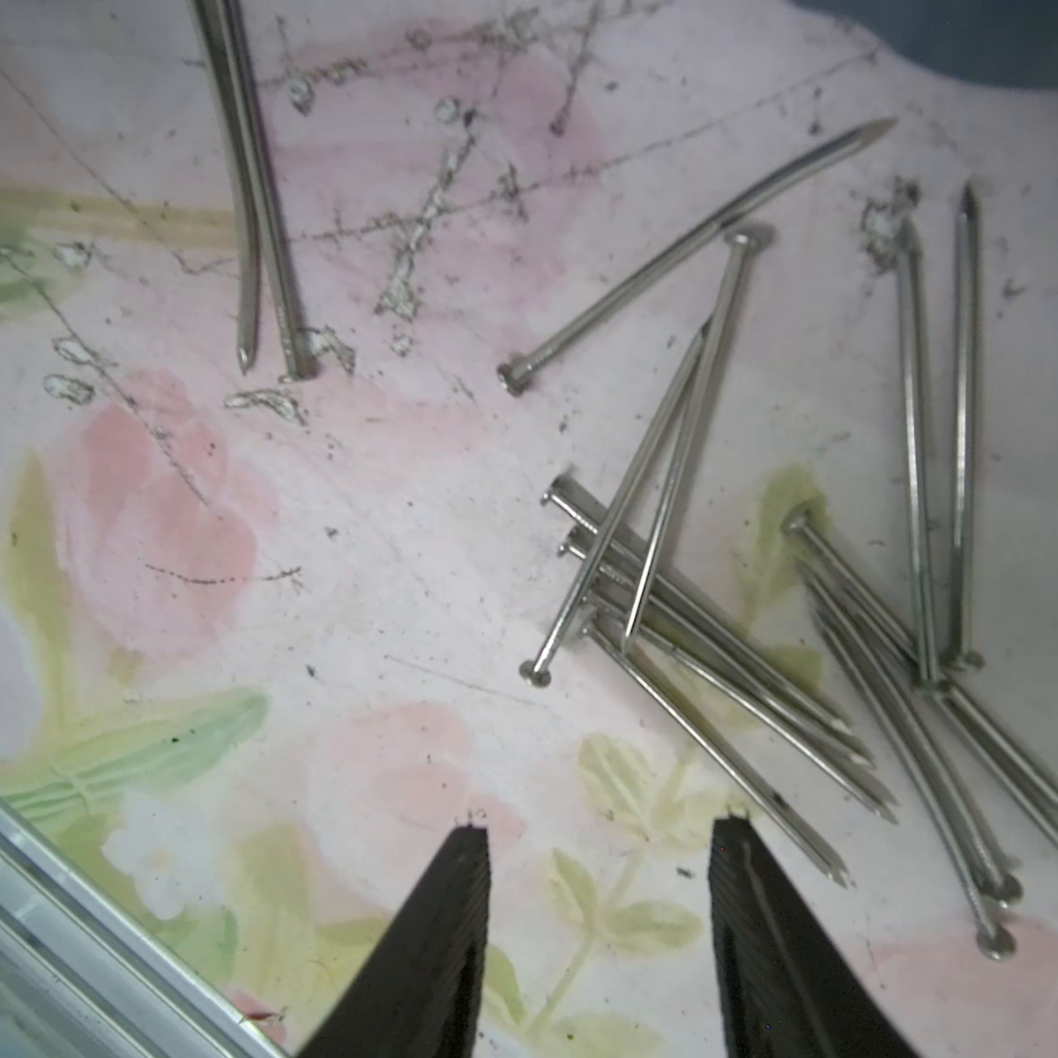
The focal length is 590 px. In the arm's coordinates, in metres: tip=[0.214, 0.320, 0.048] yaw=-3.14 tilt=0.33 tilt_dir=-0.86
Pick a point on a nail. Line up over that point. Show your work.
Nail: at (516, 372)
Spot straight below the gripper: (633, 727)
Error right in the picture ≈ -0.024 m
Error up in the picture ≈ 0.071 m
Picture right, in the arm's axes = (cos(yaw), sin(yaw)) = (cos(-3.14), sin(-3.14)) = (-1.000, -0.002)
Picture up, in the arm's axes = (-sin(yaw), cos(yaw)) = (0.002, -1.000)
Move = error right × picture right + error up × picture up = -0.024 × (-1.000, -0.002) + 0.071 × (0.002, -1.000) = (0.024, -0.071) m
Target = tip + move = (0.214, 0.320) + (0.024, -0.071) = (0.238, 0.249) m
Length of the move = √(0.024² + (-0.071)²) = 0.075 m
Lined up already (within 0.02 m)? 0.075 ≥ 0.02, so no
